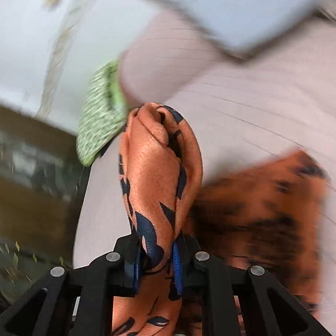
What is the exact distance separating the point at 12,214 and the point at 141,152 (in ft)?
4.77

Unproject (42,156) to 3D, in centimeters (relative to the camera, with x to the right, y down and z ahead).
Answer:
(-97.6, -9.8, 120.0)

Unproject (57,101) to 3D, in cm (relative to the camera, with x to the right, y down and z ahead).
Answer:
(-77.5, -47.9, 107.6)

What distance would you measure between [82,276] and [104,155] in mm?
969

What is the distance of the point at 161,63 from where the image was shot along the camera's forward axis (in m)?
0.55

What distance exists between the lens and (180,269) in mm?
74

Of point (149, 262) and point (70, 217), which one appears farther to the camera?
point (70, 217)

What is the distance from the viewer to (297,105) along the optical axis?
256mm

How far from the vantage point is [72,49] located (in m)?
0.73

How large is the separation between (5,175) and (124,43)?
1.22m

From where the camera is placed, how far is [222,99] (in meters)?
0.44

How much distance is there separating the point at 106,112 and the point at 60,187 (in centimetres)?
87.3

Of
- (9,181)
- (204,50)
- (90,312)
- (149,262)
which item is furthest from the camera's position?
(9,181)

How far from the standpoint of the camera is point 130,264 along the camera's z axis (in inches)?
3.01

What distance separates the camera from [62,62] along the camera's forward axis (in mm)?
789

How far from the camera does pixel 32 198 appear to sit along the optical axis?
1.10 metres

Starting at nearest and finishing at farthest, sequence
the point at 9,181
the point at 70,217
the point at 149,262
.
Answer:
the point at 149,262 → the point at 9,181 → the point at 70,217

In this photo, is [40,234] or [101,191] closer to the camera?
[101,191]

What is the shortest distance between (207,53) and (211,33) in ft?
0.52

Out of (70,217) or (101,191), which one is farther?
(70,217)

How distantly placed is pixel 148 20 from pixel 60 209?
1396 millimetres

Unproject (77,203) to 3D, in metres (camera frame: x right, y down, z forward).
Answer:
(-0.730, 0.285, 1.349)

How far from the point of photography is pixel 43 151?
1209 mm
